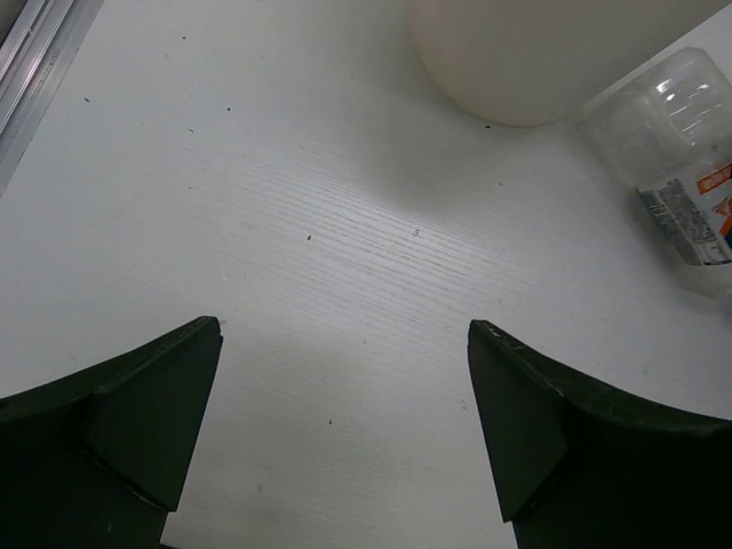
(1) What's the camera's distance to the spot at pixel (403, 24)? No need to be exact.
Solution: About 33 cm.
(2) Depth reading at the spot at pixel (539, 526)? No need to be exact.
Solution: About 9 cm.
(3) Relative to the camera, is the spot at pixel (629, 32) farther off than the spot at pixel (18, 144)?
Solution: No.
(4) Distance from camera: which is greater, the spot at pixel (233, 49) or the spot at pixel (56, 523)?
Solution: The spot at pixel (233, 49).
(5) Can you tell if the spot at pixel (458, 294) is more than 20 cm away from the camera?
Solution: Yes.
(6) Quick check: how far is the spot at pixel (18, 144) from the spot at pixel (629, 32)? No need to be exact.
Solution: About 36 cm.
